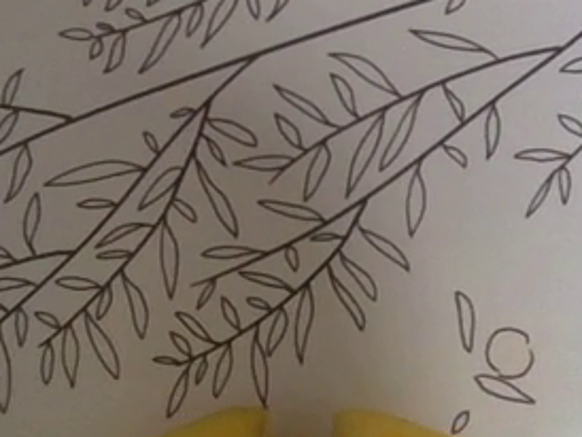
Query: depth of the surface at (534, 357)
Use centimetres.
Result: Roughly 9.9cm from the viewpoint.
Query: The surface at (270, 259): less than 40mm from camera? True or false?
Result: False
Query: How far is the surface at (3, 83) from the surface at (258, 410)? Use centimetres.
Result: I'd say 4.8cm.
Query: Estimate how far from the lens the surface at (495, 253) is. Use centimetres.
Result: It's 9.8cm away.
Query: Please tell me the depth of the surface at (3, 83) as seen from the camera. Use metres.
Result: 0.094m.
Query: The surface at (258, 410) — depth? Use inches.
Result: 3.8in or so.
